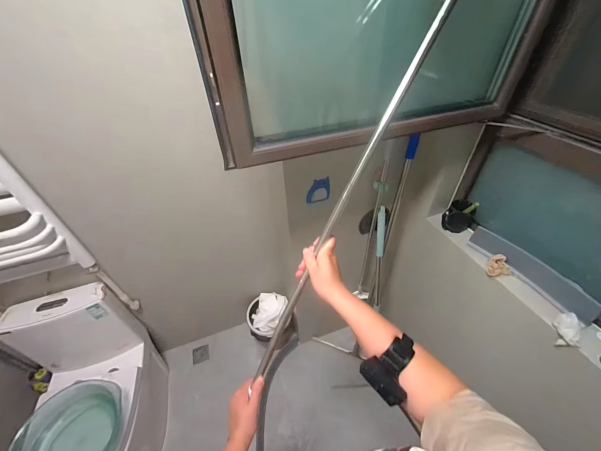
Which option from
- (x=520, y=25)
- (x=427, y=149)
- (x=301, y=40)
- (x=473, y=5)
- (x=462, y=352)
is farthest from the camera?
(x=301, y=40)

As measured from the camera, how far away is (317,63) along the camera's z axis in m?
1.355

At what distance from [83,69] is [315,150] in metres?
0.777

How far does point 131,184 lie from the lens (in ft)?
3.406

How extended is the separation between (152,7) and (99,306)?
3.515ft

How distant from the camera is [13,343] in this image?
0.959m

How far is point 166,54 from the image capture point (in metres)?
0.891

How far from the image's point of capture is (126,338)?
1.216m

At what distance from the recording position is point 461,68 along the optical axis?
74.2 centimetres

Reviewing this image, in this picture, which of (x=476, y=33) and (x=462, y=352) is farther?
(x=462, y=352)

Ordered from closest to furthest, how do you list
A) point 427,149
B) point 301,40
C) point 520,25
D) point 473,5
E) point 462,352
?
point 520,25, point 473,5, point 427,149, point 462,352, point 301,40

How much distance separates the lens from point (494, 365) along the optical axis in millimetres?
945

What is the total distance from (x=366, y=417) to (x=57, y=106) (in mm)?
1668

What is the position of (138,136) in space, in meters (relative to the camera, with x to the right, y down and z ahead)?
(-0.619, -0.341, 0.990)

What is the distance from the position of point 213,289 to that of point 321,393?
31.99 inches

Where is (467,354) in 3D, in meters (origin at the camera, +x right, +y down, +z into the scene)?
(0.683, 0.528, 1.060)

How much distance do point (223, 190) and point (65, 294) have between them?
762 millimetres

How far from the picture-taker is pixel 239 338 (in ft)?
5.301

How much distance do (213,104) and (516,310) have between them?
103.7 cm

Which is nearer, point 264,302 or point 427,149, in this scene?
point 427,149

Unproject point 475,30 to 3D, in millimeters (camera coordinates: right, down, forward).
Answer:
(463, -519, 686)

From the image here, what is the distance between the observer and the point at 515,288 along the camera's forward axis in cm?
81.3

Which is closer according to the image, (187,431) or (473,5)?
(473,5)
